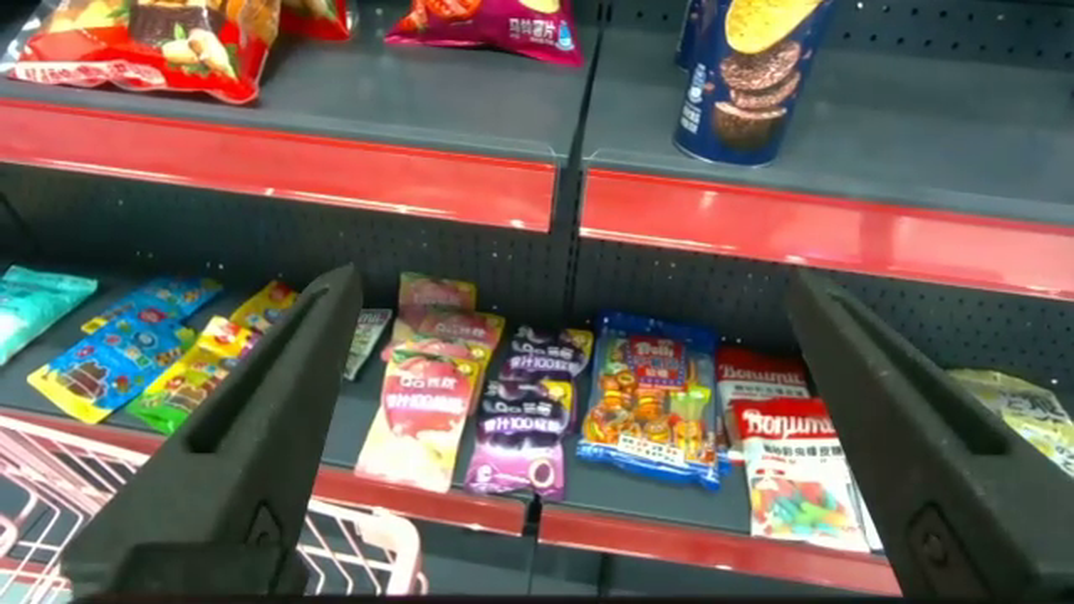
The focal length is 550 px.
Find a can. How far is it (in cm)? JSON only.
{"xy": [759, 41], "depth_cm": 28.6}
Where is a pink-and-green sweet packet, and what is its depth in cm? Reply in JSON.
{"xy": [521, 26], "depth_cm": 44.1}
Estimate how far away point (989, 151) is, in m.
0.37
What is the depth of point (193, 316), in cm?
77.6
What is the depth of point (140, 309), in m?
0.76
